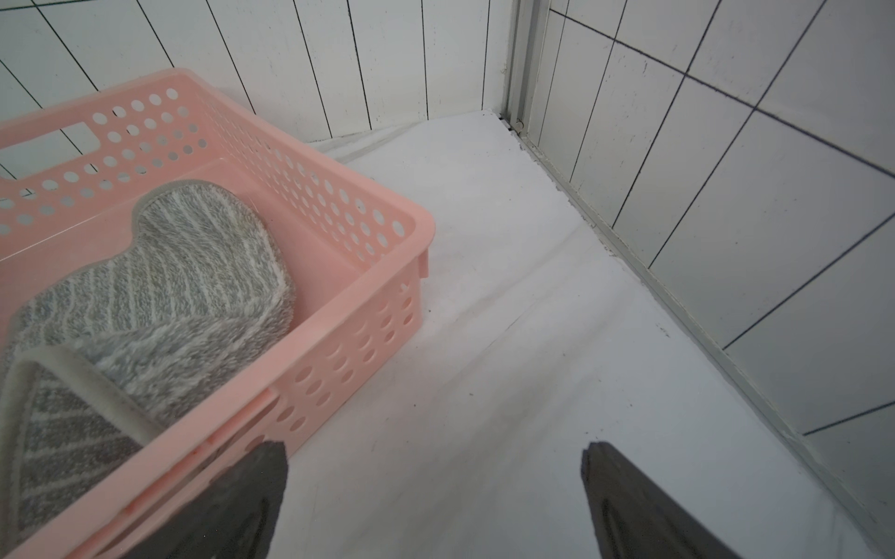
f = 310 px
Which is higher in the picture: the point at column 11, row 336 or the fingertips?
The point at column 11, row 336 is higher in the picture.
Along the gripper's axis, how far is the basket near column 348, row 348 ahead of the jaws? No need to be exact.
6 centimetres ahead.
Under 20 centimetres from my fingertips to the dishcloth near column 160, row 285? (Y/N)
N
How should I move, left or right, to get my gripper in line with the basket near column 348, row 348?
Looks like left.
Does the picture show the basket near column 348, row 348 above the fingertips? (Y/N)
Y.
